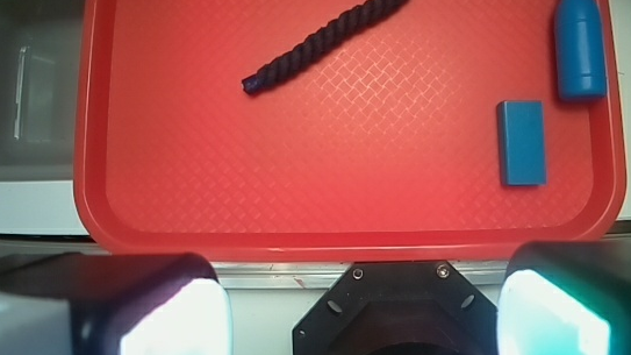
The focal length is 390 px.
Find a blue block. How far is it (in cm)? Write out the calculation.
Location: (521, 143)
Edges: (520, 102), (524, 185)
Size in the image = √((524 − 520)² + (185 − 102)²) = 83 px
Actual size ≈ 6.3 cm
Distance from the camera = focal length × actual size / size in the image = 390 × 6.3 / 83 = 29.6 cm
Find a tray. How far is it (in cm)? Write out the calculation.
Location: (343, 239)
Edges: (81, 72), (614, 62)
Size in the image = √((614 − 81)² + (72 − 62)²) = 533 px
Actual size ≈ 41.5 cm
Distance from the camera = focal length × actual size / size in the image = 390 × 41.5 / 533 = 30.4 cm
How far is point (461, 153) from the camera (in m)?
0.30
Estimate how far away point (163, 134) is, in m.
0.30
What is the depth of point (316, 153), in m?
0.30
